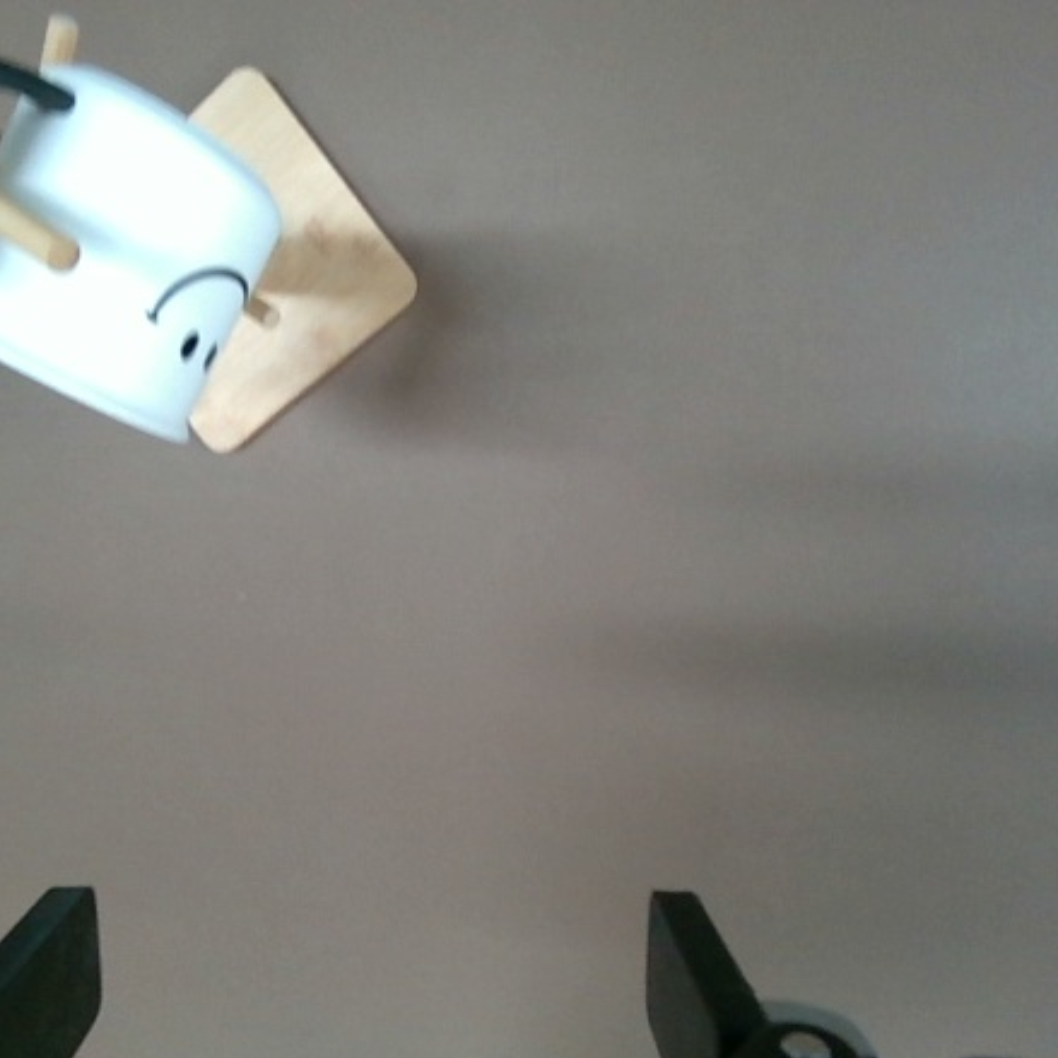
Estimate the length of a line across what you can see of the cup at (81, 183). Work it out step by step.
True span ≈ 9.0 cm
Edges: (1, 360), (128, 82)
Span in pixels = √((128 - 1)² + (360 - 82)²) = 306 px
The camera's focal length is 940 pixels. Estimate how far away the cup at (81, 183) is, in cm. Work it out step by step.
Depth = focal length × true span / span in pixels = 940 × 9.0 / 306 = 27.6 cm
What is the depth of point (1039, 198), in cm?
48.3
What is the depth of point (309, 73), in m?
0.530
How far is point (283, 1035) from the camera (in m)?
0.651
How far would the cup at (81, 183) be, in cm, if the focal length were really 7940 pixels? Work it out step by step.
Depth = focal length × true span / span in pixels = 7940 × 9.0 / 306 = 233.5 cm
